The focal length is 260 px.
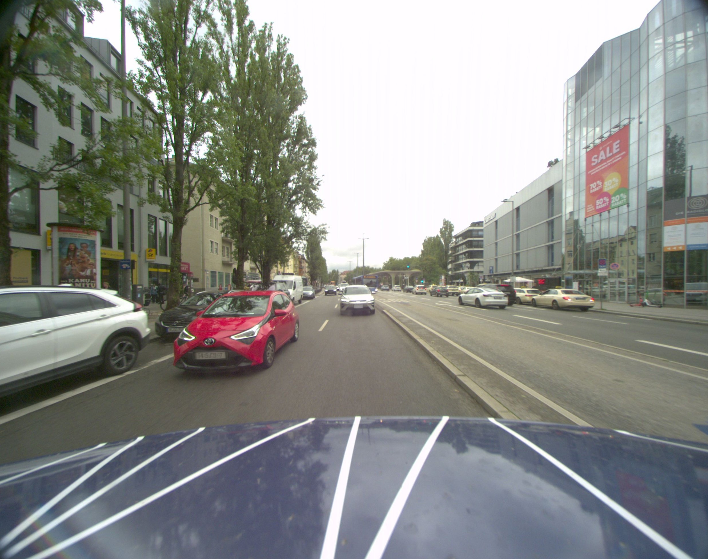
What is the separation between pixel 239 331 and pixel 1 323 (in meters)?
2.98

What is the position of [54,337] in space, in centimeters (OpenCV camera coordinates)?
(-435, 85, 384)

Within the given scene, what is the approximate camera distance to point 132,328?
5132 mm

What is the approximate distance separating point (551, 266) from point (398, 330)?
45.1 metres

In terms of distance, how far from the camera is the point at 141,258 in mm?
22445

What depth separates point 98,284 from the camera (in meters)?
11.4

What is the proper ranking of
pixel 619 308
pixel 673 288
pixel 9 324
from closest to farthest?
pixel 9 324 → pixel 619 308 → pixel 673 288

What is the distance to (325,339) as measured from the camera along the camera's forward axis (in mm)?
8085

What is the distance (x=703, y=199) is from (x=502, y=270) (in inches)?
1761

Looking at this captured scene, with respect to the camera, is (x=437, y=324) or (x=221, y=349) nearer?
(x=221, y=349)

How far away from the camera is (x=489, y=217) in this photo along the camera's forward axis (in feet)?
227

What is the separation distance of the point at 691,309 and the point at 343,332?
80.2 ft

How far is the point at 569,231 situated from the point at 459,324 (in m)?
29.4

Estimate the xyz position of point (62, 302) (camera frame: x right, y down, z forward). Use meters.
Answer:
(-4.57, 0.37, 4.16)

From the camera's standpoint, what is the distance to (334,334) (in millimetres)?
8728

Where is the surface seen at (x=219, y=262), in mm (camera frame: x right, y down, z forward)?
(-21173, -2522, 41490)

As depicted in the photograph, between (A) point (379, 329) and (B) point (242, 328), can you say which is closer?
(B) point (242, 328)

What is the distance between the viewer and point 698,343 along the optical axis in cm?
717

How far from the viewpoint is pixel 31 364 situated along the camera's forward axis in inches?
139

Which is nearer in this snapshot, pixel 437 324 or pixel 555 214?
pixel 437 324

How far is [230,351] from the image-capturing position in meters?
4.34

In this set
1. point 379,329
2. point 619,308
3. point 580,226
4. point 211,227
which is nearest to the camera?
point 379,329

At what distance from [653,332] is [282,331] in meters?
12.5
